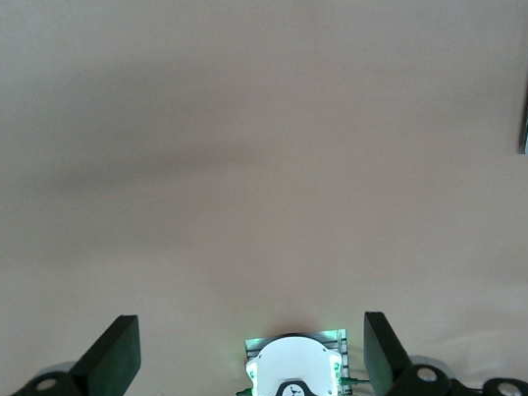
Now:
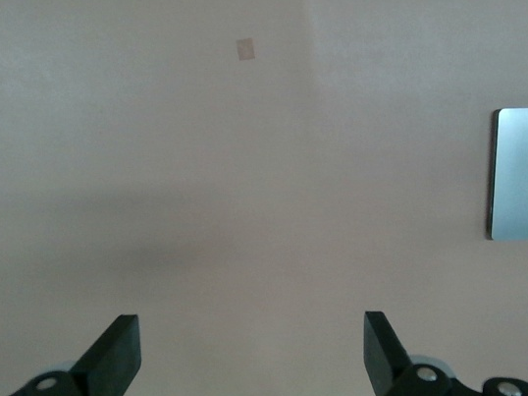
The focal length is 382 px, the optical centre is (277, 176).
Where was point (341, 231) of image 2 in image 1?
[358, 158]
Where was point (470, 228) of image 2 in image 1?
[501, 143]
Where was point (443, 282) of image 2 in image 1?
[467, 200]
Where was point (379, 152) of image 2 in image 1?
[400, 68]
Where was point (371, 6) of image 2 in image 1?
out of view
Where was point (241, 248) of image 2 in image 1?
[253, 183]
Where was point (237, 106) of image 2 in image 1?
[229, 28]
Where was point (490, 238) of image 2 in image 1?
[522, 152]
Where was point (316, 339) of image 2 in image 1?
[336, 261]
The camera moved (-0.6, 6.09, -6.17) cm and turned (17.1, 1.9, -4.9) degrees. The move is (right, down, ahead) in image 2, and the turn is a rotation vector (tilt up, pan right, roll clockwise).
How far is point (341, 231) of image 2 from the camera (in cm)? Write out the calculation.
In image 1: (358, 158)
Lens distortion: small
Without the rotation = (358, 158) rotated by (-17.1, -1.9, 4.9) degrees = (344, 280)
Parallax in y = 280 - 231 = 49 px
Pixels from centre = 280 - 176 = 104 px
Depth = (focal length * move down - pixels from centre * move ahead) / parallax = (382 * 6.09 - 104 * (-6.17)) / 49 = (2326.38 - (-641.68)) / 49 = 2968.06 / 49 = 60.6 cm
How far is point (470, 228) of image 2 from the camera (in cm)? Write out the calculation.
In image 1: (501, 143)
Lens distortion: small
Without the rotation = (501, 143) rotated by (-17.1, -1.9, 4.9) degrees = (487, 277)
Parallax in y = 277 - 228 = 49 px
Pixels from centre = 277 - 176 = 101 px
Depth = (focal length * move down - pixels from centre * move ahead) / parallax = (382 * 6.09 - 101 * (-6.17)) / 49 = (2326.38 - (-623.17)) / 49 = 2949.55 / 49 = 60.2 cm
